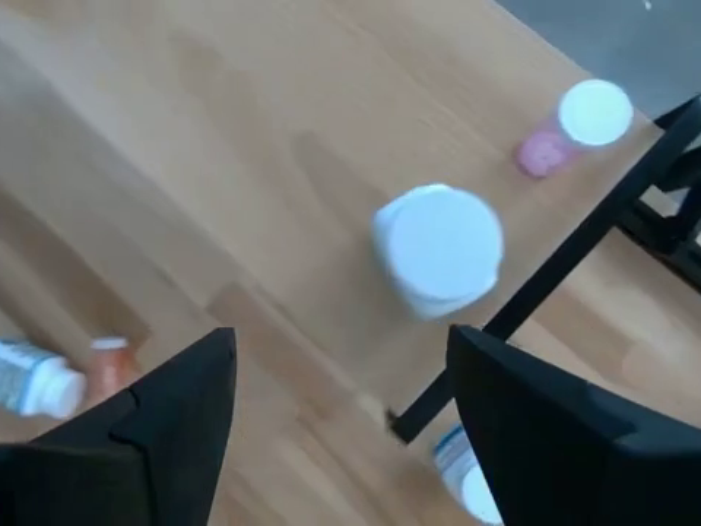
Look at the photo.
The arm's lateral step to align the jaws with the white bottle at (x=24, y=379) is 0.241 m to the left.
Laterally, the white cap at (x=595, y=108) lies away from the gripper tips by 0.101 m to the right.
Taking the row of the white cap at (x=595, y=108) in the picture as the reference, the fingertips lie below it.
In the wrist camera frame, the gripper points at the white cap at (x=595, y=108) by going up.
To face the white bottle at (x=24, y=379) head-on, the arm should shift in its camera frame down.
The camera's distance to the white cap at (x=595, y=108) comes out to 0.181 m.
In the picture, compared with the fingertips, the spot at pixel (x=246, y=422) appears lower.
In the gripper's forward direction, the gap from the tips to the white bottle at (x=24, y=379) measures 0.231 m.
